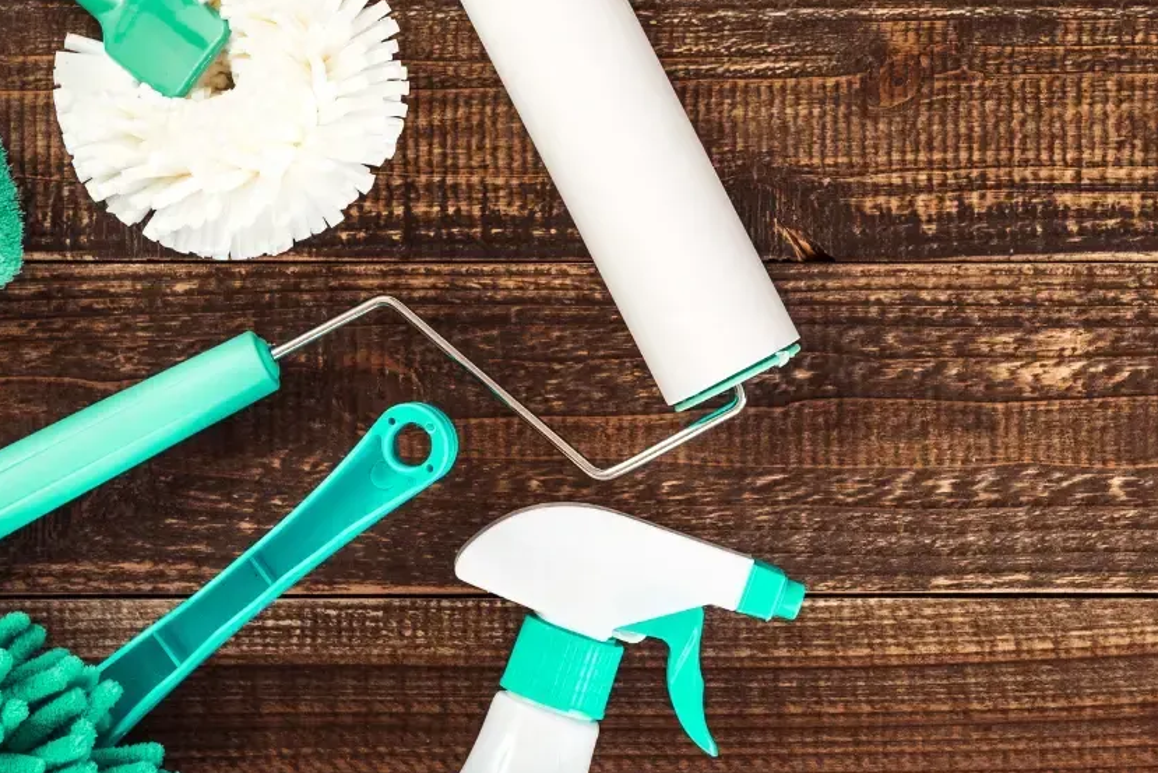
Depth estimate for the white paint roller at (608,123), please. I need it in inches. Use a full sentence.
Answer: The depth of the white paint roller at (608,123) is 21 in.
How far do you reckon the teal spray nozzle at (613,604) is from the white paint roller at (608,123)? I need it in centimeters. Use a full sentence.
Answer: The teal spray nozzle at (613,604) and the white paint roller at (608,123) are 13 cm apart.
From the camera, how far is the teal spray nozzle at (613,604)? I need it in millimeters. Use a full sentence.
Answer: Measured from the camera, the teal spray nozzle at (613,604) is 511 mm away.
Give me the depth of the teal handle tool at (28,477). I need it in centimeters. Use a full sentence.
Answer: Relative to the camera, the teal handle tool at (28,477) sits at a depth of 53 cm.
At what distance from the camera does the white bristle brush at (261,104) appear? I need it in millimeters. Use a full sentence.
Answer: Looking through the camera, the white bristle brush at (261,104) is about 545 mm away.
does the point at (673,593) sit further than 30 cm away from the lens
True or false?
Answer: True
